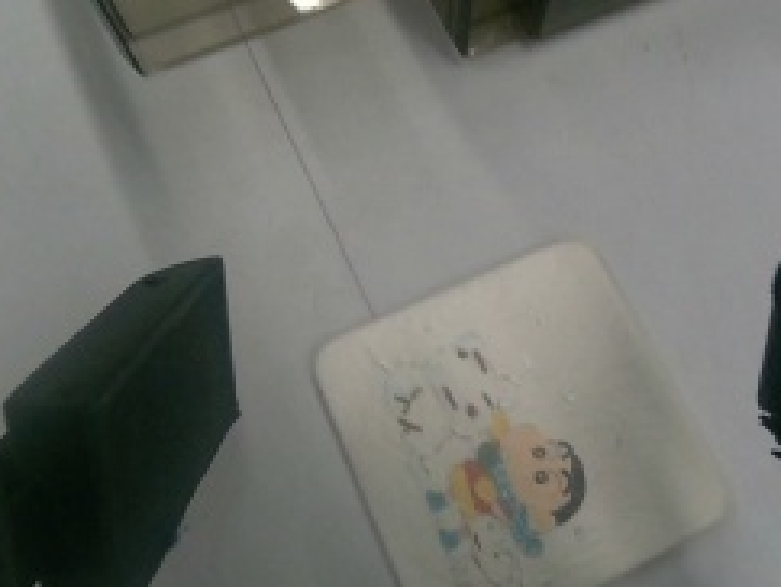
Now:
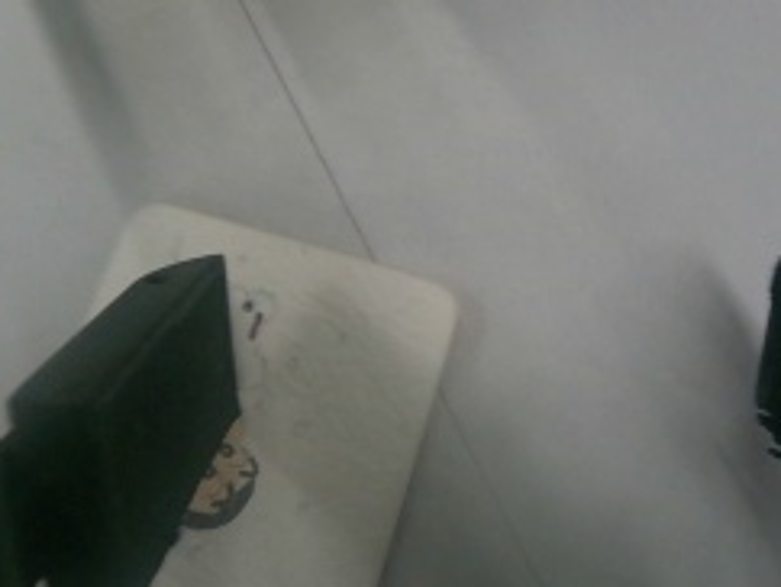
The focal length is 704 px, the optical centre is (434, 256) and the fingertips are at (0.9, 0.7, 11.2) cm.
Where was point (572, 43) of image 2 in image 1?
[545, 136]
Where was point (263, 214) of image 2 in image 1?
[272, 261]
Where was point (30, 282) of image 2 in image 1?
[55, 311]
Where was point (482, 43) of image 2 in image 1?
[470, 130]
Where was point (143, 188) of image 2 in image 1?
[167, 236]
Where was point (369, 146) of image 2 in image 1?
[369, 208]
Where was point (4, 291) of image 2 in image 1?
[28, 318]
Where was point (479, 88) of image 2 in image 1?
[466, 167]
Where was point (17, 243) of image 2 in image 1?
[45, 277]
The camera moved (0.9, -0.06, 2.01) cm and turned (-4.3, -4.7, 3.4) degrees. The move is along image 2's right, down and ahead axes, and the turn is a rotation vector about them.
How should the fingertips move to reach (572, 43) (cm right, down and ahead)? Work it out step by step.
Match in image 1: (545, 136)
Lens distortion: small
Without the rotation = (545, 136) rotated by (4.3, 4.7, -3.4) degrees = (598, 70)
Disparity in y = 70 - 43 = 27 px
Pixels from centre = 70 - 256 = -186 px
Depth = (focal length * move down - pixels from centre * move ahead) / disparity = (704 * (-0.06) - (-186) * 2.01) / 27 = (-42.24 - (-373.86)) / 27 = 331.62 / 27 = 12.3 cm
Right of the camera = (x - centre x) * depth / focal length = (572 - 434) * 12.3 / 704 = 2.4 cm
Down from the camera = (y - centre y) * depth / focal length = (43 - 256) * 12.3 / 704 = -3.7 cm
Offset = (right, down, depth) - fingertips = (2.4, -3.7, 12.3) - (0.9, 0.7, 11.2) = (1.5, -4.4, 1.1) cm
Between the fingers? no
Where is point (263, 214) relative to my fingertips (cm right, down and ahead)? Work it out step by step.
Match in image 1: (272, 261)
Lens distortion: small
Without the rotation = (272, 261) rotated by (4.3, 4.7, -3.4) degrees = (331, 216)
Disparity in x = 331 - 263 = 68 px
Pixels from centre = 331 - 434 = -103 px
Depth = (focal length * move right - pixels from centre * move ahead) / disparity = (704 * 0.9 - (-103) * 2.01) / 68 = (633.6 - (-207.03)) / 68 = 840.63 / 68 = 12.4 cm
Right of the camera = (x - centre x) * depth / focal length = (263 - 434) * 12.4 / 704 = -3.0 cm
Down from the camera = (y - centre y) * depth / focal length = (214 - 256) * 12.4 / 704 = -0.7 cm
Offset = (right, down, depth) - fingertips = (-3.0, -0.7, 12.4) - (0.9, 0.7, 11.2) = (-3.9, -1.4, 1.2) cm
Between the fingers? no
